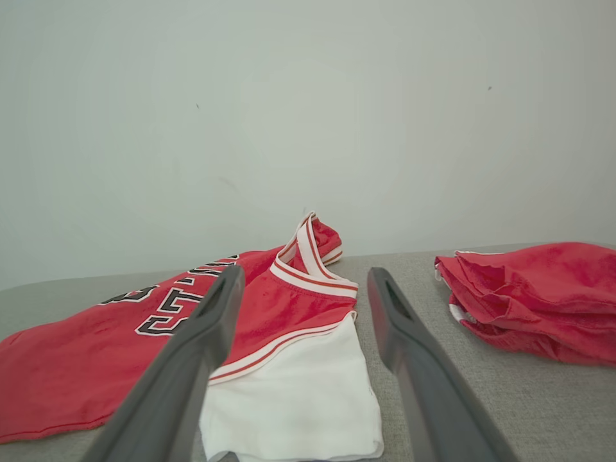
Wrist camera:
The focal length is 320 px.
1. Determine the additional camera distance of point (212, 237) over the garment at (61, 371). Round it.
Estimated 51 centimeters.
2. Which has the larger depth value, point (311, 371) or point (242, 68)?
Point (242, 68) is deeper.
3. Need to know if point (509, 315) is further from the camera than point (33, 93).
No.
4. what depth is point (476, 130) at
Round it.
The depth is 61 centimeters.
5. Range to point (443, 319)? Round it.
Approximately 29 centimeters.
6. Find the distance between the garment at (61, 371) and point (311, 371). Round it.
21 centimeters
